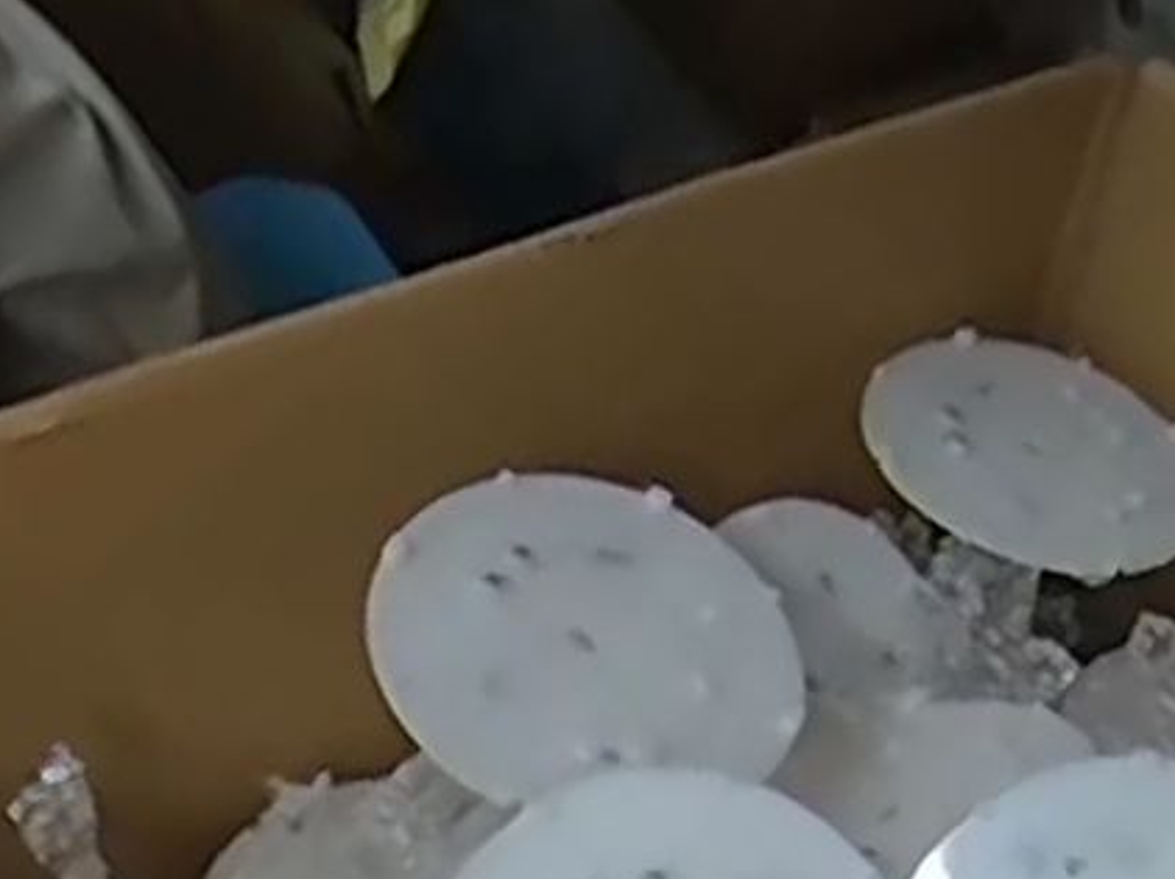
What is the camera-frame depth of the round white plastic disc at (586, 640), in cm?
57.4
